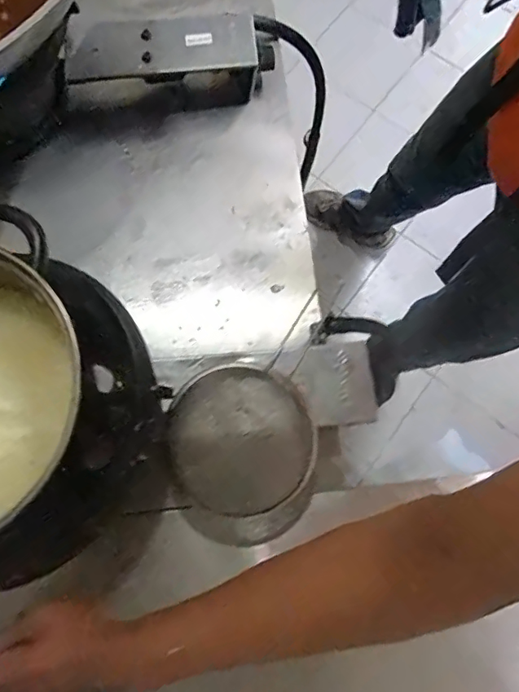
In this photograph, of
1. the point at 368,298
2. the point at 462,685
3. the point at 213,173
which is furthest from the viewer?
the point at 368,298

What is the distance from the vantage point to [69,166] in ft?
2.190

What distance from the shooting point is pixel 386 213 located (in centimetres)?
122.9

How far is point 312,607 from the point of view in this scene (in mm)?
359

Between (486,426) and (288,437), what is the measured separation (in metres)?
0.987

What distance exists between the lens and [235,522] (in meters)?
0.507

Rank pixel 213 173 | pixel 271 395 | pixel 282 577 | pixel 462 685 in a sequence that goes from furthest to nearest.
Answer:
pixel 213 173 → pixel 462 685 → pixel 271 395 → pixel 282 577

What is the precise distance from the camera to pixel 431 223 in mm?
1415

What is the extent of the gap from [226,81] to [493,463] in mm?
1087

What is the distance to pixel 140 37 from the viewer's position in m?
0.622

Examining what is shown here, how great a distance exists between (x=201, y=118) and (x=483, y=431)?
1061mm

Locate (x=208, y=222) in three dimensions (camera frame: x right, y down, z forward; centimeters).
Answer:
(-6.7, -16.3, 65.5)

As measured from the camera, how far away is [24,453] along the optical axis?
0.421 metres

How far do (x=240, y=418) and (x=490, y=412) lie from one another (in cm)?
102.4

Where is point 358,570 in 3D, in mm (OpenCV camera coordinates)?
(66, 149, 355)

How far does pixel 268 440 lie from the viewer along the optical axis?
52.5 cm

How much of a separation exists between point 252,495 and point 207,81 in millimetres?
516

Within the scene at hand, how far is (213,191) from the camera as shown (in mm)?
668

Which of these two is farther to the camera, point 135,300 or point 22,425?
point 135,300

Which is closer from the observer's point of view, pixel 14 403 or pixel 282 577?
pixel 282 577

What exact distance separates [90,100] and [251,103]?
216mm

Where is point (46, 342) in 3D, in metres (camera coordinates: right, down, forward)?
(-0.190, -0.003, 0.445)

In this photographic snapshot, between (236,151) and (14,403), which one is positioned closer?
(14,403)
